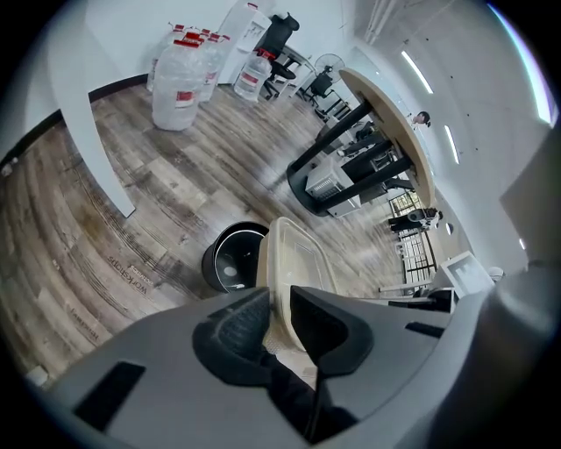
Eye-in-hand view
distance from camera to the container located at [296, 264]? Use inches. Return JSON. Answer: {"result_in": 6.3}
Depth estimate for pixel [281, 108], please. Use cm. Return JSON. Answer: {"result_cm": 165.3}
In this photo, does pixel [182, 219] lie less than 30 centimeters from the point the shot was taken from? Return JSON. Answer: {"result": false}
